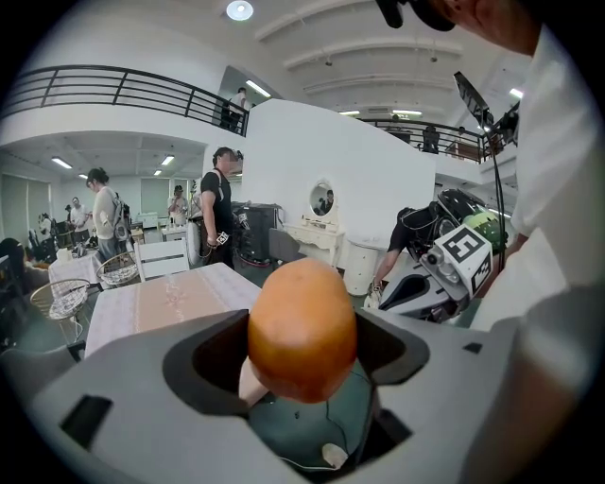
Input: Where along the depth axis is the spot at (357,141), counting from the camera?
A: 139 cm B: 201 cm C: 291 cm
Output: B: 201 cm
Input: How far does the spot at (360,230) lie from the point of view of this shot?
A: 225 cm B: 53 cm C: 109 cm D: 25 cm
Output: A: 225 cm
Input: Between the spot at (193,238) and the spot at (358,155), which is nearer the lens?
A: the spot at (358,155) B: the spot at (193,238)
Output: B: the spot at (193,238)
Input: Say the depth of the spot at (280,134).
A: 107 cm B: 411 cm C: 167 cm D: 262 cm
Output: D: 262 cm
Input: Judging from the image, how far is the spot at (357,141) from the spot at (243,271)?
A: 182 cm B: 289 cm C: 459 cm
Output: B: 289 cm
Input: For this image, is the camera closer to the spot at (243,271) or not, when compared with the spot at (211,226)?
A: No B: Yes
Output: A: No
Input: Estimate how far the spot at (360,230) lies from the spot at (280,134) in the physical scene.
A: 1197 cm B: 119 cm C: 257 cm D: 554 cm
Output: C: 257 cm
